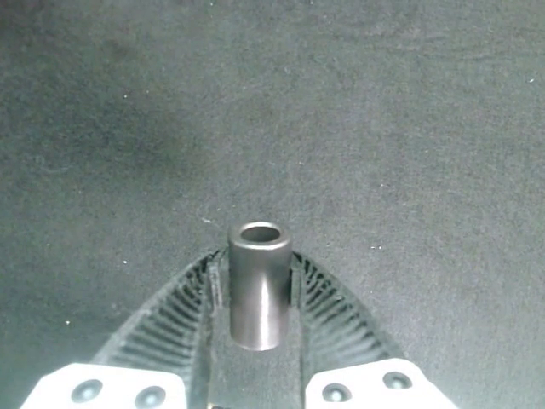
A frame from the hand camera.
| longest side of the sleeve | 43 millimetres |
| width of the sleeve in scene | 20 millimetres |
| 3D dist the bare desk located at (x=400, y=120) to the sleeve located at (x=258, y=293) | 137 millimetres |
